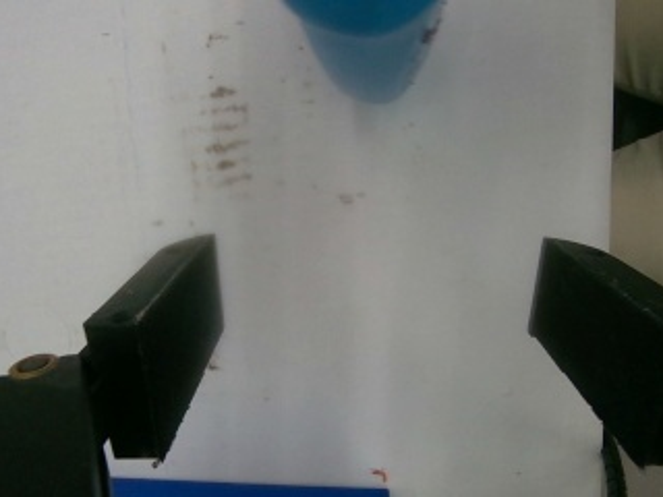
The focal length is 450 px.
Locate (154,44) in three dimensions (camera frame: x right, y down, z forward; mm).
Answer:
(-113, -130, 285)

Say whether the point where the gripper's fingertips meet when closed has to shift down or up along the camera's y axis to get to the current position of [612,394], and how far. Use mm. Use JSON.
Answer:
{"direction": "down", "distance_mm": 18}

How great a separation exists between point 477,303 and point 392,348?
6.2 cm

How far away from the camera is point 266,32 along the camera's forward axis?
279 mm

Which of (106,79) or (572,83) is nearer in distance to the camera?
(572,83)

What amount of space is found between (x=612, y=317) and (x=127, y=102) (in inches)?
11.79

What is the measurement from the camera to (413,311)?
0.29m

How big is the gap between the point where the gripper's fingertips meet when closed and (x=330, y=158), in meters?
0.18

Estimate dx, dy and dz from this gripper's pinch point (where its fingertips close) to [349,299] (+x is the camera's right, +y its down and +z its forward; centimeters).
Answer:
(0.2, 2.6, 18.1)

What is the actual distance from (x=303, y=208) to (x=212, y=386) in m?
0.14

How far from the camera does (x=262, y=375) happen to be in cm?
30.5

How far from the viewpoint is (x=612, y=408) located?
3.09 inches

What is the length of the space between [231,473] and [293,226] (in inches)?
7.10

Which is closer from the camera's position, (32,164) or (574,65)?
(574,65)

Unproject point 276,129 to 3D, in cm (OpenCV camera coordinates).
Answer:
(-3.5, -7.6, 28.5)

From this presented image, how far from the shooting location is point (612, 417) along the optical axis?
7.9 cm

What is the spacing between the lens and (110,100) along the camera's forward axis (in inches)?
11.48

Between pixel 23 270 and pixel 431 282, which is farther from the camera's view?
pixel 23 270

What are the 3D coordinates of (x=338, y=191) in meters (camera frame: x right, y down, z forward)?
(0.005, -0.036, 0.287)

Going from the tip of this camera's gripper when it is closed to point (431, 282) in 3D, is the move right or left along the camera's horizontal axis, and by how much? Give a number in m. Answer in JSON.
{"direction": "right", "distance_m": 0.055}

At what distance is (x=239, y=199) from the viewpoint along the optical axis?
11.51 inches

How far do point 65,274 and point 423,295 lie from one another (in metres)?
0.24

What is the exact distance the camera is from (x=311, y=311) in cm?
29.7

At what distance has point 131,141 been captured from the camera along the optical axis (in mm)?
293

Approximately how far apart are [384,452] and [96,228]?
9.73 inches
